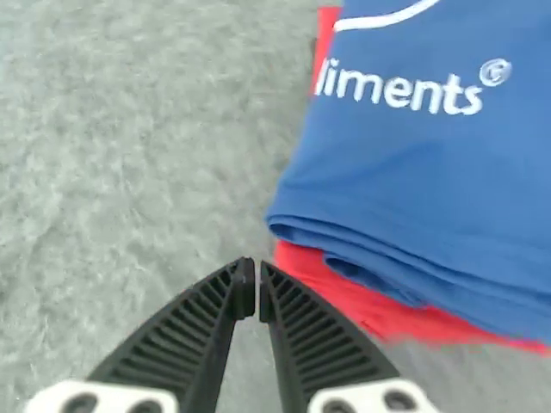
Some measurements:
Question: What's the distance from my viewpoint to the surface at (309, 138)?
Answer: About 19.7 cm.

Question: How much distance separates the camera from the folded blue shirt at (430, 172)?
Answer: The folded blue shirt at (430, 172) sits about 17.8 cm away.

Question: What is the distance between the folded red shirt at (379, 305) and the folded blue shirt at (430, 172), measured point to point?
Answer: Just about 6.6 cm.

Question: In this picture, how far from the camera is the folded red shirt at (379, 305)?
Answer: Depth: 18.0 cm.

